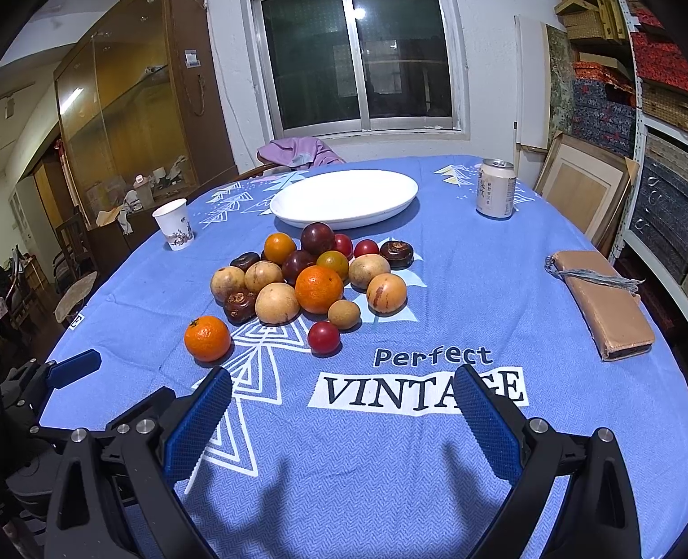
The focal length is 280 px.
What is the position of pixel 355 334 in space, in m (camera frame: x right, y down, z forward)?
(0.011, 0.050, 0.250)

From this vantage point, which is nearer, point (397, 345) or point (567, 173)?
point (397, 345)

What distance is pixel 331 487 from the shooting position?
0.450 feet

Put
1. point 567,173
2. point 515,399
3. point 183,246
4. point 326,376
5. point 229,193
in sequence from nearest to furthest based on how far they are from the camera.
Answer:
point 515,399, point 326,376, point 183,246, point 229,193, point 567,173

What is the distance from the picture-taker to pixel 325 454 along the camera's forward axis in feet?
0.519

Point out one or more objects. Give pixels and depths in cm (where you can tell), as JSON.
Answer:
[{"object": "empty white oval plate", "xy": [344, 197], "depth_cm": 51.4}, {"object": "paper cup", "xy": [174, 223], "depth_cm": 43.7}, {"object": "small red tomato", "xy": [323, 336], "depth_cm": 22.8}, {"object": "brown wallet", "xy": [604, 302]}, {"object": "drink can", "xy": [496, 188], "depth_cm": 36.8}]

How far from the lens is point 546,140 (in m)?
1.143

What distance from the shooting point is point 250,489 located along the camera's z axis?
0.452ft

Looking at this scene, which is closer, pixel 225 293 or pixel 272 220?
pixel 225 293

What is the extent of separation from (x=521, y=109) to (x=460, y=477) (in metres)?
1.706

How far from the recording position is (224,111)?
4.383 feet

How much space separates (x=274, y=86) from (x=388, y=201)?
1.471 m

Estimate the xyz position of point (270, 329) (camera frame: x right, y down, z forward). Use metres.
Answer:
(-0.074, 0.050, 0.268)

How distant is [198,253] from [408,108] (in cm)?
147.6

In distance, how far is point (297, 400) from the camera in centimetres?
19.4

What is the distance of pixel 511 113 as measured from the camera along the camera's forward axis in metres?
1.140

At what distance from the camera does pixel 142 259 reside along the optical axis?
0.454 meters

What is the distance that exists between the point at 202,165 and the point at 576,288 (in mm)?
1543
